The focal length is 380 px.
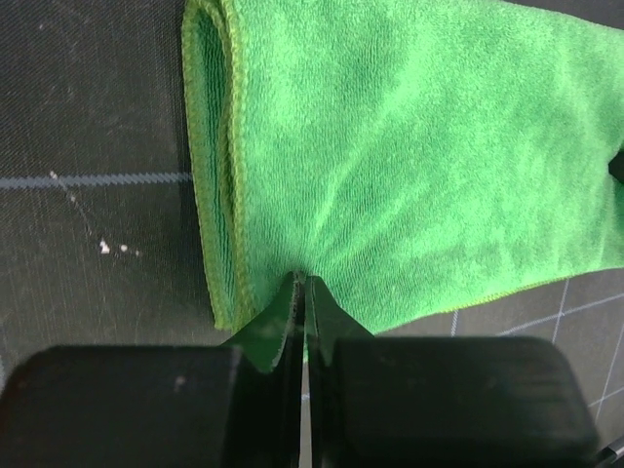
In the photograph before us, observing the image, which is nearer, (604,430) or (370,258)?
(370,258)

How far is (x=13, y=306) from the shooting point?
120 mm

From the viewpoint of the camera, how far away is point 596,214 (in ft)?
0.791

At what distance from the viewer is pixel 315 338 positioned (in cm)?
8.4

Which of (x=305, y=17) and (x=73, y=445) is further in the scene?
(x=305, y=17)

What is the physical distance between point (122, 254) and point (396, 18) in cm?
12.9

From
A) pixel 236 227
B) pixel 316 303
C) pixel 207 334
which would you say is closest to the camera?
pixel 316 303

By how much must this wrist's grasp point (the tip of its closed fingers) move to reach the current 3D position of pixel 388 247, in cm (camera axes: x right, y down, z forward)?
(3.6, -1.3, 1.7)

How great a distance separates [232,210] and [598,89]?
0.214m

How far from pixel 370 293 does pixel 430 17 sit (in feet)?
0.370

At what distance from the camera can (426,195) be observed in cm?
17.1

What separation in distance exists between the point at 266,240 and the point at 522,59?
14.4 cm

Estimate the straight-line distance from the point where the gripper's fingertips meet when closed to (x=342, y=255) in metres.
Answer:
0.020

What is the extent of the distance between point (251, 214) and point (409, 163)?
0.073 m

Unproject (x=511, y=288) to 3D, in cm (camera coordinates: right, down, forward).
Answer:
(11.0, 2.9, 21.1)

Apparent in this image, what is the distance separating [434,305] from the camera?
184 mm

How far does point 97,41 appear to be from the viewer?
112 millimetres

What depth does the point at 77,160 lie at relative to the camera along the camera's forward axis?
117 mm

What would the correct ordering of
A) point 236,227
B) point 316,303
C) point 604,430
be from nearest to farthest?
point 316,303 < point 236,227 < point 604,430

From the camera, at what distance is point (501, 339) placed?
3.5 cm

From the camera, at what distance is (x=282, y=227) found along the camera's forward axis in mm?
140

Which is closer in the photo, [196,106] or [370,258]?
[196,106]

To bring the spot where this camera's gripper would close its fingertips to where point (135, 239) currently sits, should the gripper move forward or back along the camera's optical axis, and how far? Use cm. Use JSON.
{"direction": "back", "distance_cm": 1.8}

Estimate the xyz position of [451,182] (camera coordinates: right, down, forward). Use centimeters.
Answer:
(6.4, -2.5, 17.7)

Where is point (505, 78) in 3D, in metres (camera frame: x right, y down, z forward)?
(0.088, -0.072, 0.174)

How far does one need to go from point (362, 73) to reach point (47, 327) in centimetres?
14.0

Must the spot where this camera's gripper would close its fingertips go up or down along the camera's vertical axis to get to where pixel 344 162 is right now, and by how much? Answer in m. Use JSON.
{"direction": "up", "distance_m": 0.047}
